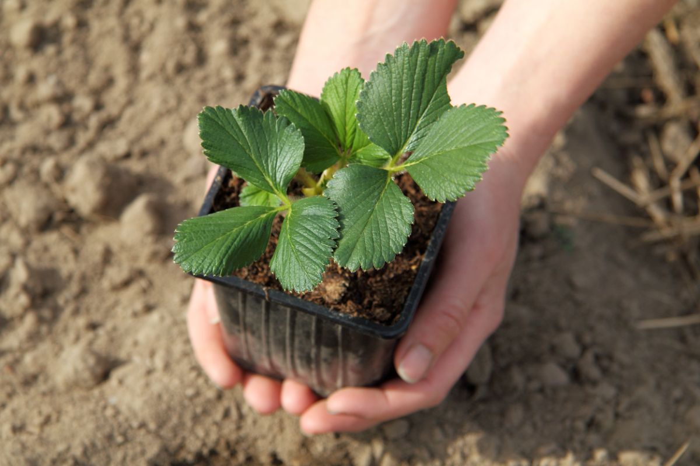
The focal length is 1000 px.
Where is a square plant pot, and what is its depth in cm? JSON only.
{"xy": [305, 322], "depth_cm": 40.8}
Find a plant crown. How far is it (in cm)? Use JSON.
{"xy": [338, 168], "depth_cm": 37.9}
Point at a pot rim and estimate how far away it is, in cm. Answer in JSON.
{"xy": [316, 307], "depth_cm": 37.7}
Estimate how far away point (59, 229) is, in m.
0.543
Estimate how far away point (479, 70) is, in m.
0.475
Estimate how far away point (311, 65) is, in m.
0.502
